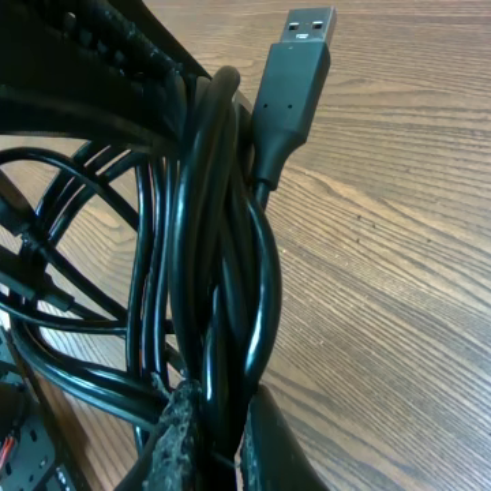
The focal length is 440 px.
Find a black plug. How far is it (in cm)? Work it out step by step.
Location: (299, 59)
Edge pixels: (260, 85), (316, 102)
Size in the image = sqrt((316 - 260)^2 + (102 - 85)^2) = 59 px
True size ≈ 1.4 cm
Depth = focal length * true size / size in the image = 440 * 1.4 / 59 = 10.4 cm
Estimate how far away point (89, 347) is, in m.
0.50
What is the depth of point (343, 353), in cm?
34.2
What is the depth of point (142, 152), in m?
0.12
